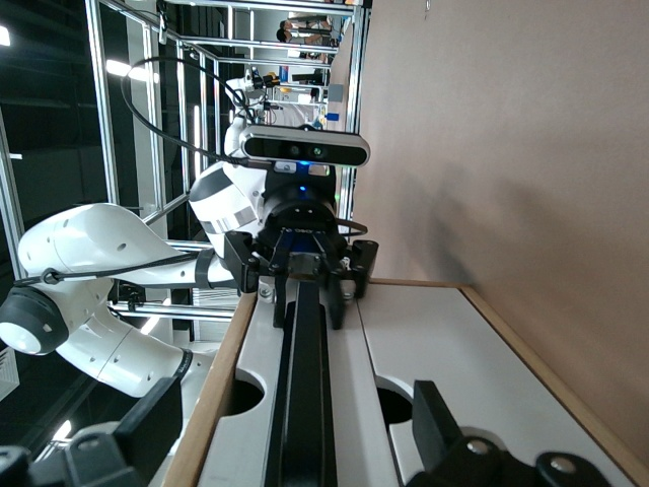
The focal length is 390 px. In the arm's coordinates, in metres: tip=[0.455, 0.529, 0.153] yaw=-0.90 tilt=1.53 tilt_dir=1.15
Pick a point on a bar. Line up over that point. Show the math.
Bar: pixel (307, 397)
Where the gripper would land: (301, 388)
Error right in the picture ≈ -0.003 m
Error up in the picture ≈ -0.003 m
Picture right, in the arm's axes = (cos(yaw), sin(yaw)) = (cos(-0.90), sin(-0.90)) = (0.622, -0.783)
Picture up, in the arm's axes = (-sin(yaw), cos(yaw)) = (0.783, 0.622)
Move = error right × picture right + error up × picture up = -0.003 × (0.622, -0.783) + (-0.003) × (0.783, 0.622) = (-0.004, 0.000) m
Goal = tip + move = (0.455, 0.529) + (-0.004, 0.000) = (0.451, 0.529) m
Length of the move = √((-0.004)² + 0.000²) = 0.004 m
Lined up before moving (within 0.02 m)? 0.004 < 0.02, so yes
